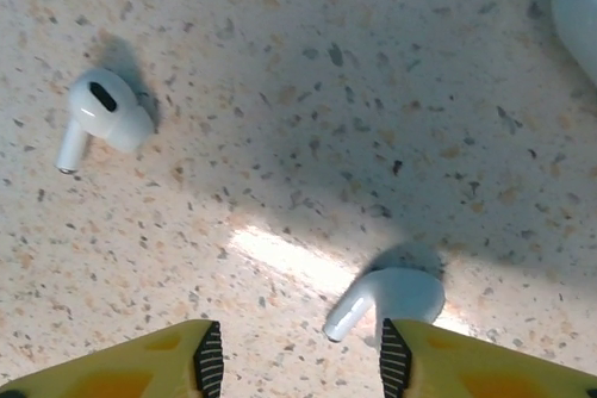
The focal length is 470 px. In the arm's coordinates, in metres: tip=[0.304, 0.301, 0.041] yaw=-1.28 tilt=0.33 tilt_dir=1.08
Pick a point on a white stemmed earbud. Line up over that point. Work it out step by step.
White stemmed earbud: at (402, 292)
Spot straight below the gripper: (327, 277)
Offset right in the image ≈ 0.020 m
Offset up in the image ≈ -0.001 m
Image right, in the arm's axes = (cos(yaw), sin(yaw)) = (cos(-1.28), sin(-1.28)) = (0.287, -0.958)
Image up, in the arm's axes = (-sin(yaw), cos(yaw)) = (0.958, 0.287)
Move = offset right * image right + offset up * image up = 0.020 * (0.287, -0.958) + (-0.001) * (0.958, 0.287) = (0.005, -0.019) m
Goal = tip + move = (0.304, 0.301) + (0.005, -0.019) = (0.309, 0.282) m
Length of the move = sqrt(0.005^2 + (-0.019)^2) = 0.01965 m
Already lined up (within 0.02 m)? 0.01965 < 0.02, so yes
